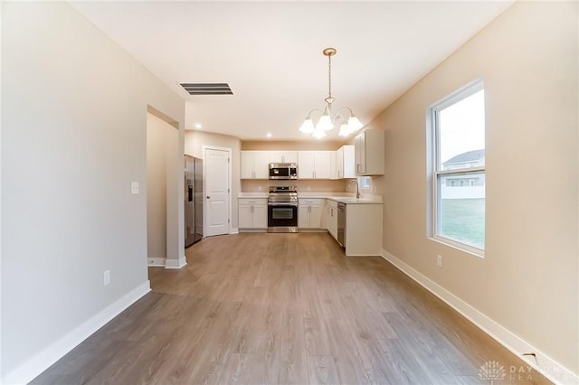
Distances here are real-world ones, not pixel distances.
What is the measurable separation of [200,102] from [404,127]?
2.96 m

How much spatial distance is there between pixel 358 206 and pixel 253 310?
2.50m

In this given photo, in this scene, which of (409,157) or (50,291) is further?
(409,157)

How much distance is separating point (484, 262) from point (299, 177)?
4685 mm

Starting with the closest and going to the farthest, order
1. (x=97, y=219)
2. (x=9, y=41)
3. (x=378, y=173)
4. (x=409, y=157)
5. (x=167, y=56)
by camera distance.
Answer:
1. (x=9, y=41)
2. (x=97, y=219)
3. (x=167, y=56)
4. (x=409, y=157)
5. (x=378, y=173)

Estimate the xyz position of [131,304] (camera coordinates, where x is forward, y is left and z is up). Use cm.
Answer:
(228, 153, -108)

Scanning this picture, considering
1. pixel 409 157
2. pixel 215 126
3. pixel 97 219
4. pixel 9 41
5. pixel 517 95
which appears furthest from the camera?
pixel 215 126

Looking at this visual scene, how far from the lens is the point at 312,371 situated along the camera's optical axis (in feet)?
4.74

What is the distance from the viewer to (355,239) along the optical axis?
398cm

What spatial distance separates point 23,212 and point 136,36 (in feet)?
5.24

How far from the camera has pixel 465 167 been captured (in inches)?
86.9

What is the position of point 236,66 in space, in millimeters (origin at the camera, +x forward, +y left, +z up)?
(2473, 554, 1322)

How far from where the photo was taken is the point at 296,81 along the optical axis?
2814 mm

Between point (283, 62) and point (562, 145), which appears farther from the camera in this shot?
point (283, 62)

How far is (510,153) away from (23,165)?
10.3 feet

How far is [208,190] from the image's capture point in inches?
216

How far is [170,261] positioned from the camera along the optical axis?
3367 millimetres

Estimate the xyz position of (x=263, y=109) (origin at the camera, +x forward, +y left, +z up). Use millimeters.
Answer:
(3850, 420, 1350)

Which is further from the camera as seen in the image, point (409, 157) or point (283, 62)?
point (409, 157)

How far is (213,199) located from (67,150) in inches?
156

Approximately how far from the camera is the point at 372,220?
3994 millimetres

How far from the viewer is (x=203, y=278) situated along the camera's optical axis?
2957 millimetres

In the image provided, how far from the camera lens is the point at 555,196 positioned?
4.56 feet
